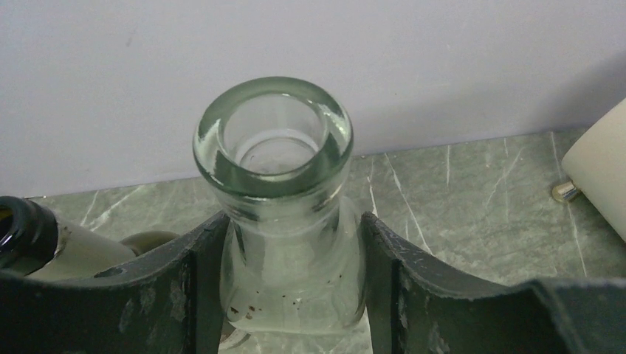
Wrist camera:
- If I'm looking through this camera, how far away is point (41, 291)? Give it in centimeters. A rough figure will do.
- approximately 4 cm
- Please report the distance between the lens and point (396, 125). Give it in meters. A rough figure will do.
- approximately 0.42 m
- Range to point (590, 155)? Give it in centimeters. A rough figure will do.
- approximately 31 cm
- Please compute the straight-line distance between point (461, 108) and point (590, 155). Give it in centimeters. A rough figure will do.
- approximately 14 cm
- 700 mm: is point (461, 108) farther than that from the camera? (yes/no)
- no
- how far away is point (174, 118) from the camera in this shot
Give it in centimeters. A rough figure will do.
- approximately 37 cm
